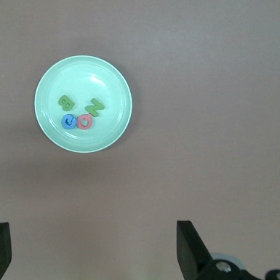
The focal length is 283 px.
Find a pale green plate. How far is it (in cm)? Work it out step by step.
Position in the image: (49, 133)
Opposite edges: (34, 104), (132, 104)
Span in pixels = 132 - 34 = 98 px
Physical span ≈ 20.0 cm
Depth = focal length · physical span / span in pixels = 283 · 20.0 / 98 = 57.8 cm
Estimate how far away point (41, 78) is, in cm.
58.9
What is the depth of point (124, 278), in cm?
65.8
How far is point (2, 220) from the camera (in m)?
0.642
